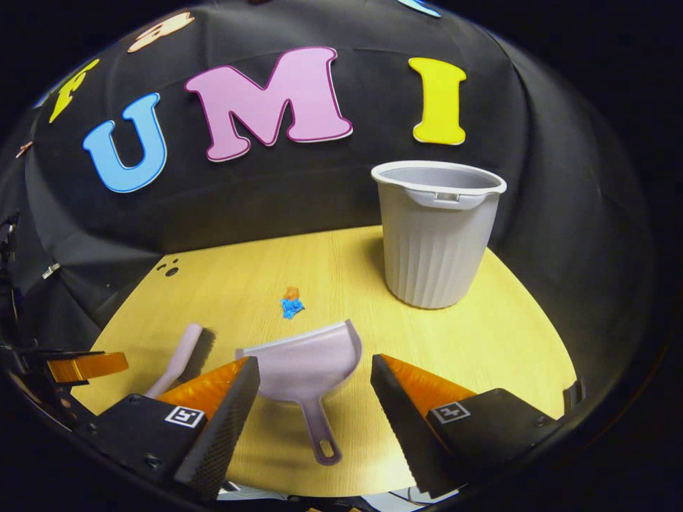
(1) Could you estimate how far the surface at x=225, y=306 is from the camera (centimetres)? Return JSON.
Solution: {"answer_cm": 47}
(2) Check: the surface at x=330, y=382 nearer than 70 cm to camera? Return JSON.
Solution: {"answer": true}
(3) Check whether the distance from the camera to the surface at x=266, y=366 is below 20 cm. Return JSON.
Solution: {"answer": false}
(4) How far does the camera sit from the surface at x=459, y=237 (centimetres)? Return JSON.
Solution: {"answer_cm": 31}
